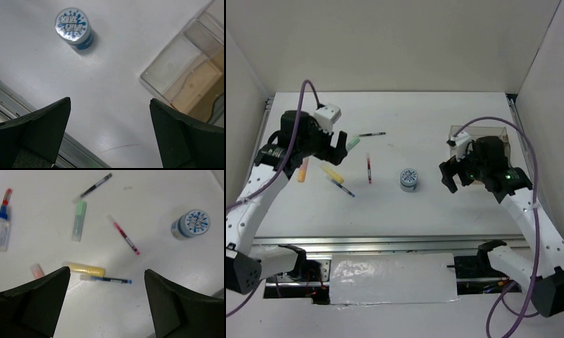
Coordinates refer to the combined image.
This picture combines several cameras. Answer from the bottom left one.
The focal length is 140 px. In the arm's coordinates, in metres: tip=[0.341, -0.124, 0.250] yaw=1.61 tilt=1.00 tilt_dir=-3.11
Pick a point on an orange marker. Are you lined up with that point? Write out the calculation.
Orange marker: pixel (36, 271)
Spot straight below the gripper: (109, 271)
Error right in the image ~ -0.199 m
Error up in the image ~ -0.002 m
Image right, in the arm's axes = (cos(yaw), sin(yaw)) = (cos(1.61), sin(1.61)) = (-0.039, 0.999)
Image up, in the arm's axes = (-sin(yaw), cos(yaw)) = (-0.999, -0.039)
Move = error right * image right + error up * image up = -0.199 * (-0.039, 0.999) + (-0.002) * (-0.999, -0.039) = (0.010, -0.199) m
New position = tip + move = (0.341, -0.124) + (0.010, -0.199) = (0.351, -0.323) m
Length of the move = sqrt(0.010**2 + (-0.199)**2) = 0.199 m
Lined up (within 0.02 m)? 0.199 >= 0.02, so no
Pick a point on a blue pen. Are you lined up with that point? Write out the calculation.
Blue pen: pixel (107, 280)
Spot straight below the gripper: (109, 271)
Error right in the image ~ -0.006 m
Error up in the image ~ -0.023 m
Image right, in the arm's axes = (cos(yaw), sin(yaw)) = (cos(1.61), sin(1.61)) = (-0.039, 0.999)
Image up, in the arm's axes = (-sin(yaw), cos(yaw)) = (-0.999, -0.039)
Move = error right * image right + error up * image up = -0.006 * (-0.039, 0.999) + (-0.023) * (-0.999, -0.039) = (0.023, -0.005) m
New position = tip + move = (0.341, -0.124) + (0.023, -0.005) = (0.364, -0.129) m
Length of the move = sqrt(0.023**2 + (-0.005)**2) = 0.024 m
Lined up (within 0.02 m)? 0.024 >= 0.02, so no
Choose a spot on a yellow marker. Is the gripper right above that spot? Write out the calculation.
Yellow marker: pixel (84, 268)
Spot straight below the gripper: (109, 271)
Error right in the image ~ -0.068 m
Error up in the image ~ 0.007 m
Image right, in the arm's axes = (cos(yaw), sin(yaw)) = (cos(1.61), sin(1.61)) = (-0.039, 0.999)
Image up, in the arm's axes = (-sin(yaw), cos(yaw)) = (-0.999, -0.039)
Move = error right * image right + error up * image up = -0.068 * (-0.039, 0.999) + 0.007 * (-0.999, -0.039) = (-0.004, -0.068) m
New position = tip + move = (0.341, -0.124) + (-0.004, -0.068) = (0.337, -0.192) m
Length of the move = sqrt((-0.004)**2 + (-0.068)**2) = 0.068 m
Lined up (within 0.02 m)? 0.068 >= 0.02, so no
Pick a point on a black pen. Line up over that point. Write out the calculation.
Black pen: pixel (92, 187)
Spot straight below the gripper: (109, 271)
Error right in the image ~ -0.051 m
Error up in the image ~ 0.242 m
Image right, in the arm's axes = (cos(yaw), sin(yaw)) = (cos(1.61), sin(1.61)) = (-0.039, 0.999)
Image up, in the arm's axes = (-sin(yaw), cos(yaw)) = (-0.999, -0.039)
Move = error right * image right + error up * image up = -0.051 * (-0.039, 0.999) + 0.242 * (-0.999, -0.039) = (-0.240, -0.060) m
New position = tip + move = (0.341, -0.124) + (-0.240, -0.060) = (0.101, -0.184) m
Length of the move = sqrt((-0.240)**2 + (-0.060)**2) = 0.247 m
Lined up already (within 0.02 m)? 0.247 >= 0.02, so no
